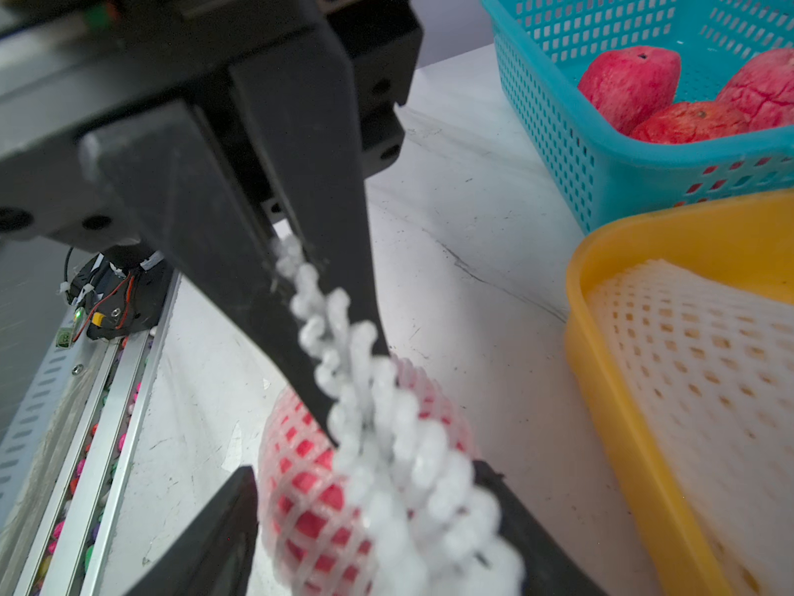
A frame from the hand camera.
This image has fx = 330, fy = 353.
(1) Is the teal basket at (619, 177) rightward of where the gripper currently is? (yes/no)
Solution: Yes.
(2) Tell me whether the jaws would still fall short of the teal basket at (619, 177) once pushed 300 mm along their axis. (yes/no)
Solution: No.
